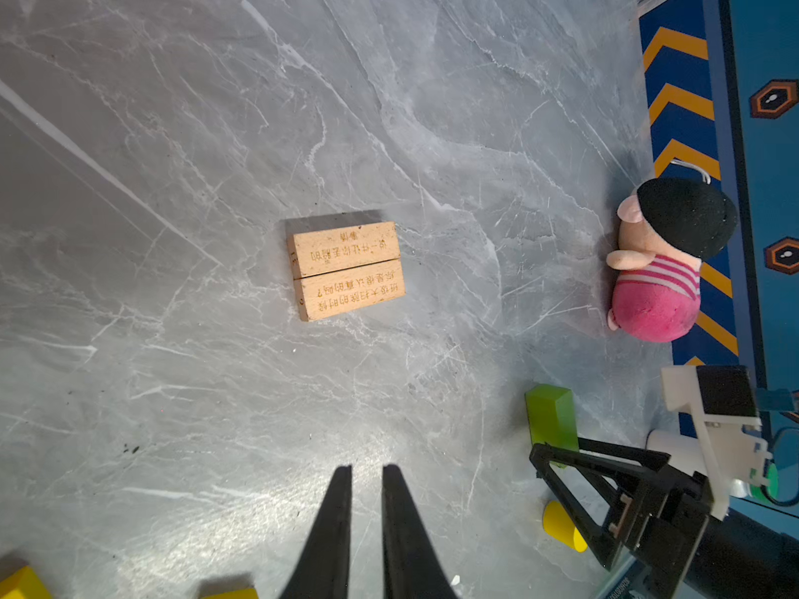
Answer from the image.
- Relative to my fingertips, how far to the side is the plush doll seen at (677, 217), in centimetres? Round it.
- right 34 cm
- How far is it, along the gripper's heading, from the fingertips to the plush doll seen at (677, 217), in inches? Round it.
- ~12 in
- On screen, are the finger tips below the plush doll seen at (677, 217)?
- yes
